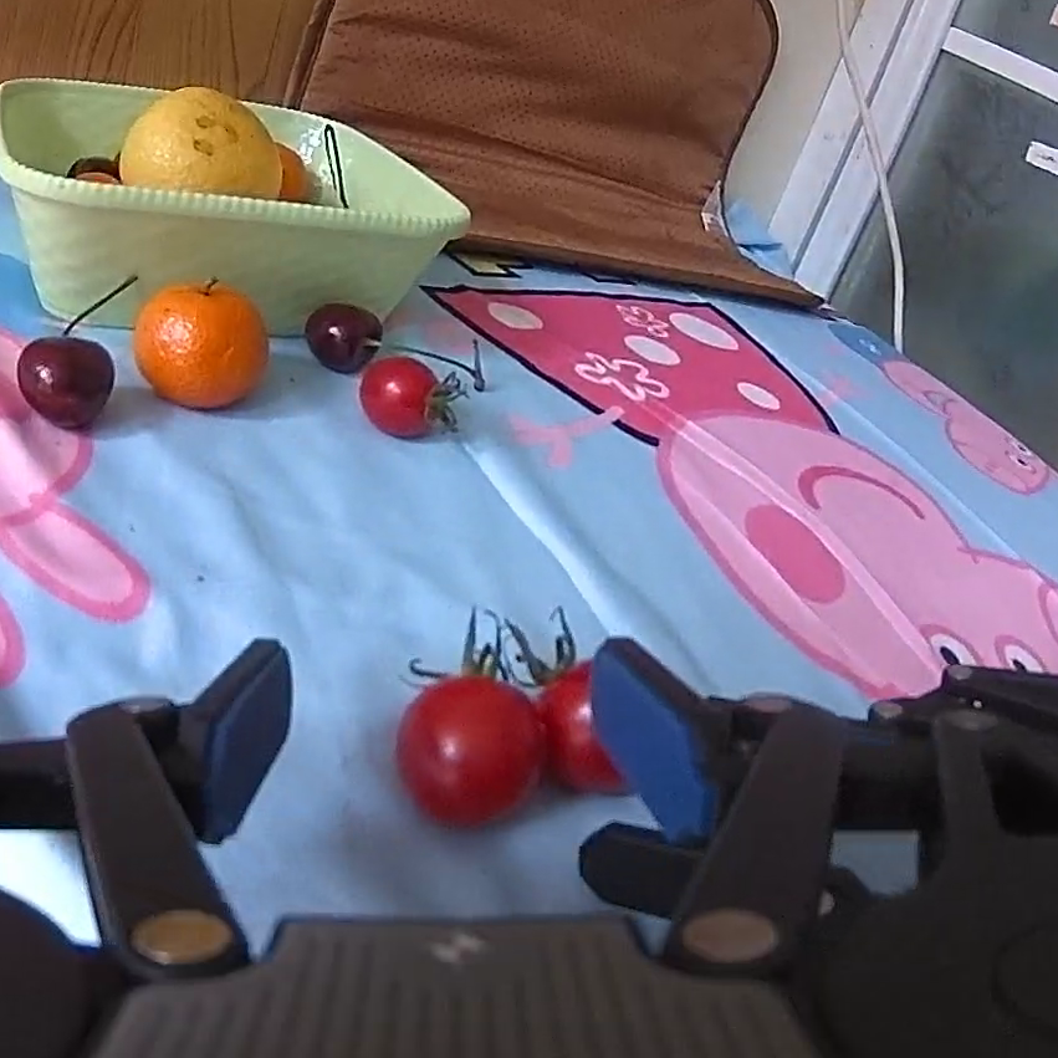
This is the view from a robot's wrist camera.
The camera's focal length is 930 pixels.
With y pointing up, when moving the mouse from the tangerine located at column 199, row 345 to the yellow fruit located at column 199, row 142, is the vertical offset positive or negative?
Positive.
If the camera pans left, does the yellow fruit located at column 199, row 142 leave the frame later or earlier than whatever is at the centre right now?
Later.
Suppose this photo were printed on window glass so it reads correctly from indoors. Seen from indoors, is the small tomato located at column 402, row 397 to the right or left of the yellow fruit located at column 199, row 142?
Right.
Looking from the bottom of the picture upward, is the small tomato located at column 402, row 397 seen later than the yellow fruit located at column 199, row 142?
No.
